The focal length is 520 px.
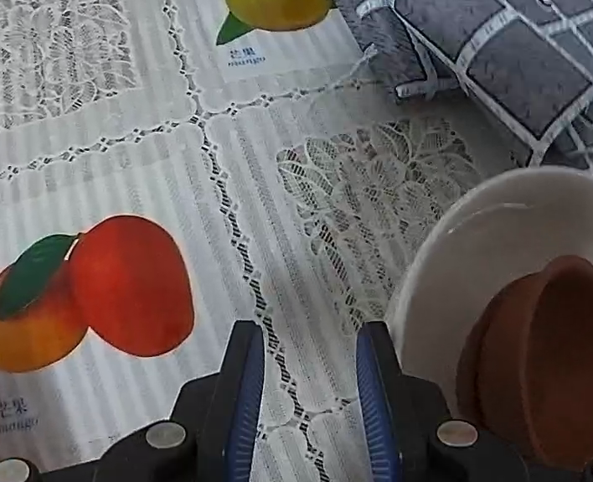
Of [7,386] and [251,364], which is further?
[7,386]

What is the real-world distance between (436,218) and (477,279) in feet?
0.184

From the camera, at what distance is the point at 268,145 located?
0.202 metres

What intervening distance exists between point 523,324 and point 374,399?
0.053 meters

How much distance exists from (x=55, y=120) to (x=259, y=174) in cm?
8.9

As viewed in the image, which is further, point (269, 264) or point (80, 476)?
point (269, 264)

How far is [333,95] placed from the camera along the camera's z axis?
0.697 ft

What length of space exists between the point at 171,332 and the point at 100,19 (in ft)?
0.485

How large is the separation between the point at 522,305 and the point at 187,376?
10.9 cm

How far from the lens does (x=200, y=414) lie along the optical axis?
8.7cm

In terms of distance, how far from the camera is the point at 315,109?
209 mm

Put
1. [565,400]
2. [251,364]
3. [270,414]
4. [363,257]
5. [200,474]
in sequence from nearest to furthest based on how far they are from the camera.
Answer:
[200,474]
[251,364]
[565,400]
[270,414]
[363,257]

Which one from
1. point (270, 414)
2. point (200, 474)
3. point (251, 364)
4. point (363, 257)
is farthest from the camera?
point (363, 257)

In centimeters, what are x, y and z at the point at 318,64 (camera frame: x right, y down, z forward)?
(1.0, -7.8, 21.8)

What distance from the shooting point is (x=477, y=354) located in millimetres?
130

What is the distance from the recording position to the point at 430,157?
0.206 metres

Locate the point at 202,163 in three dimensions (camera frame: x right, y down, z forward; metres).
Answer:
(-0.037, -0.030, 0.196)

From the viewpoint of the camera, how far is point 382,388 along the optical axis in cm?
9.2

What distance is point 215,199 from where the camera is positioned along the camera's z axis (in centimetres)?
19.2

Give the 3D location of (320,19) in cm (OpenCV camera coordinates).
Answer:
(1.1, -10.5, 22.9)

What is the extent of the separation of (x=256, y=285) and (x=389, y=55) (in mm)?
107

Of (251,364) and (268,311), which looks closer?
(251,364)

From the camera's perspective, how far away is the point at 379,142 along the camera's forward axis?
0.674 ft
